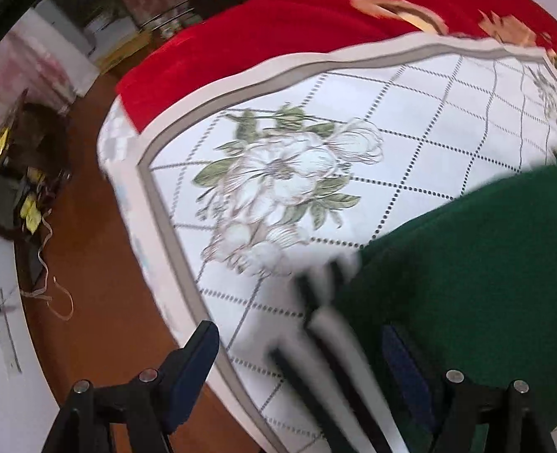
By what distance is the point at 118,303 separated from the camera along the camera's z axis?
0.720m

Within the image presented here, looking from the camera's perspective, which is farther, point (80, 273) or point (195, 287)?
point (80, 273)

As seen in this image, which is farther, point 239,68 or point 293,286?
point 239,68

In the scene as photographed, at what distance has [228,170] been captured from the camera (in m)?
0.201

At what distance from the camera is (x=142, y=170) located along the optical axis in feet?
0.758

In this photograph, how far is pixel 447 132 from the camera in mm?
194

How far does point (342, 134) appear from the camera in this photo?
20.1 cm

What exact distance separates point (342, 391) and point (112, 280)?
0.868m

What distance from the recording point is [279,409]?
163mm

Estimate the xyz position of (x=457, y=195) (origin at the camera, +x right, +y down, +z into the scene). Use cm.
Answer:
(15.3, -3.1, 18.0)

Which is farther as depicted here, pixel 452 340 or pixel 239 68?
pixel 239 68

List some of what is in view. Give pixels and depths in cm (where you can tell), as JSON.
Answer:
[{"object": "brown floor", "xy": [101, 263], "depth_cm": 76.7}, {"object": "dark green garment", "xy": [482, 284]}, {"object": "blurred striped band", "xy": [337, 367]}, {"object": "white quilt", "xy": [379, 117], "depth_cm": 20.3}, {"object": "red flowered blanket", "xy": [275, 26]}]

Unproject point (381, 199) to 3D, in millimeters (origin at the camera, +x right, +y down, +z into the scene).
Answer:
(79, -22, 186)

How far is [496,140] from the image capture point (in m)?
0.185

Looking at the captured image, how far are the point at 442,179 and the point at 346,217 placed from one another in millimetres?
97

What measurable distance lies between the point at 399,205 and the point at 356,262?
0.058 metres

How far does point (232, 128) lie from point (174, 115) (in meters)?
0.076

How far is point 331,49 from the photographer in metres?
0.226
